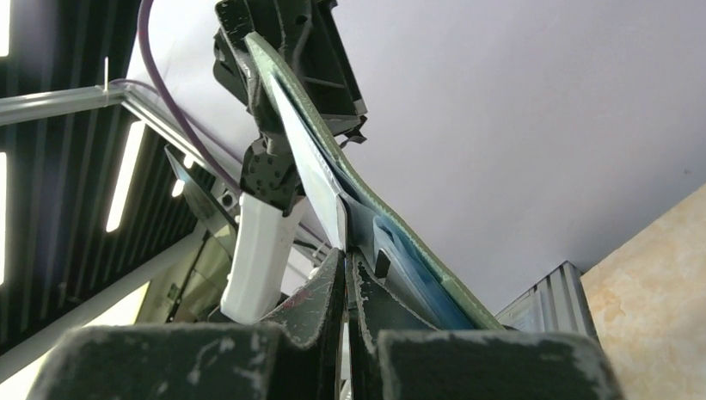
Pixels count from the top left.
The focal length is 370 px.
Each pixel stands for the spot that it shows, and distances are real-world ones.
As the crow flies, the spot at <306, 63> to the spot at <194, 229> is 187.5 inches.
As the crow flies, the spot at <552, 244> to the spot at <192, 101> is 29.6 inches.
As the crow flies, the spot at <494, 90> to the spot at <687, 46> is 9.2 inches.
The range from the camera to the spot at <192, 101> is 30.9 inches.
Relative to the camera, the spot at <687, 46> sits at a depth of 18.3 inches.
